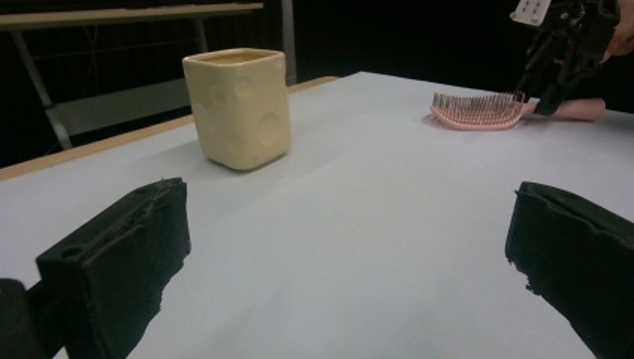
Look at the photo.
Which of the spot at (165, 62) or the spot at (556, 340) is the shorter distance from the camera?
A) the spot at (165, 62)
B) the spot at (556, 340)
B

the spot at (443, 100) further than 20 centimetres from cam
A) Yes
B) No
A

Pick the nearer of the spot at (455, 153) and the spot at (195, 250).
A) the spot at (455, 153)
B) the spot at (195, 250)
B

